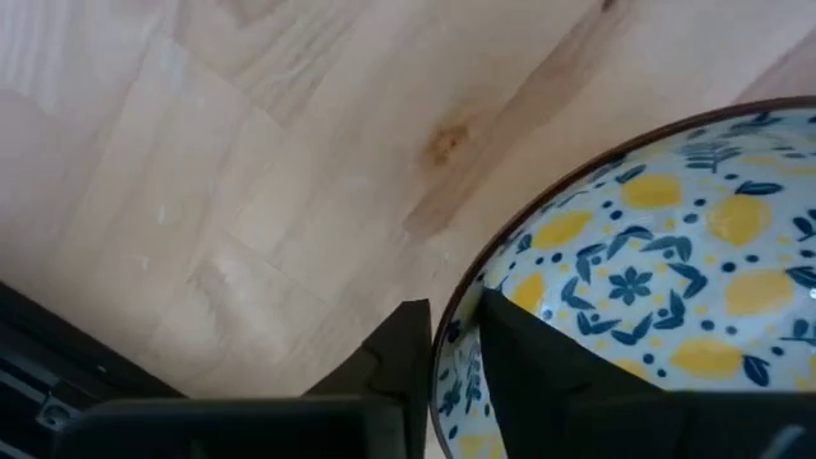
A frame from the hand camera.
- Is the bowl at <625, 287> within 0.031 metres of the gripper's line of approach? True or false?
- False.
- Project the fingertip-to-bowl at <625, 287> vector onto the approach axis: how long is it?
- Roughly 0.017 metres.
